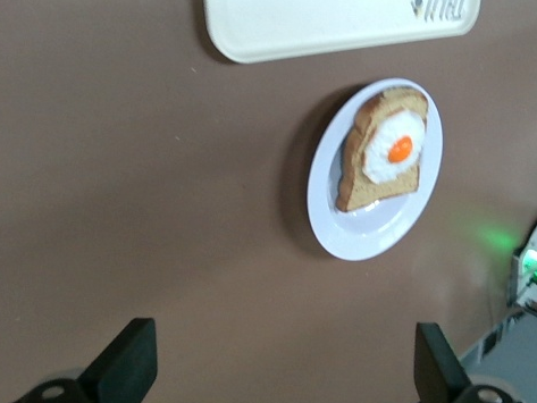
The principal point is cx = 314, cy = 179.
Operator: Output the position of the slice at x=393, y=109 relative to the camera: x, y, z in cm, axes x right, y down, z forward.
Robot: [8.4, -7.5, 46.8]
